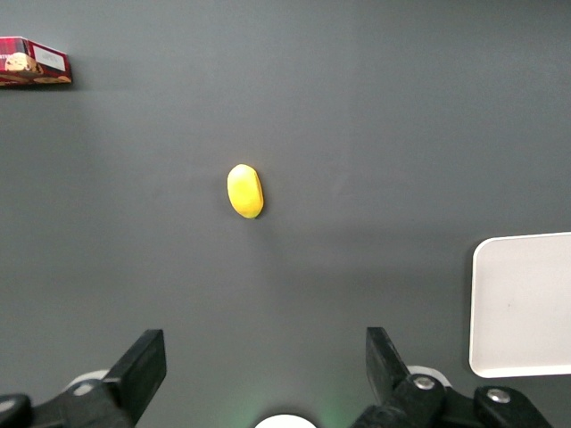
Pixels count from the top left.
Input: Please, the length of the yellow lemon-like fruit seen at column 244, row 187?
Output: Roughly 8.5 cm
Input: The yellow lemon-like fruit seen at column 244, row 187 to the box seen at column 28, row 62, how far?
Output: Roughly 32.2 cm
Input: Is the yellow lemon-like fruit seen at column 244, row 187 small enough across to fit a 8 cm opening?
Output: Yep
